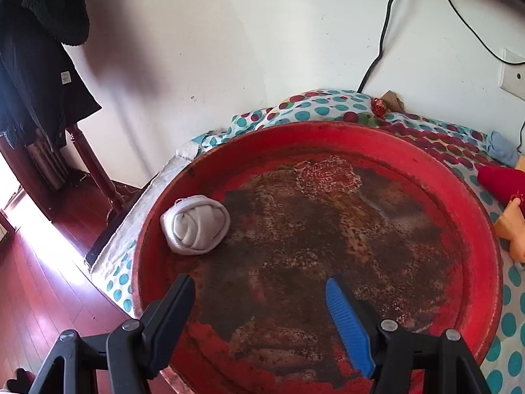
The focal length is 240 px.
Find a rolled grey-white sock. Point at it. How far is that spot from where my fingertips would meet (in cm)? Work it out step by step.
Where the fingertips would meet: pixel (259, 274), depth ≈ 13.1 cm
Rolled grey-white sock: pixel (194, 225), depth ≈ 18.7 cm
Forward = object depth − fingertip depth = 18.7 − 13.1 = 5.6 cm
Right of the fingertips ≈ -5.2 cm
Down from the fingertips ≈ -2.5 cm
Total distance = √(forward² + right² + down²) = √(5.6² + (-5.2)² + (-2.5)²) = 8.0 cm
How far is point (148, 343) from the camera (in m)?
0.063
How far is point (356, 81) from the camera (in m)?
0.385
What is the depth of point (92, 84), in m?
0.739
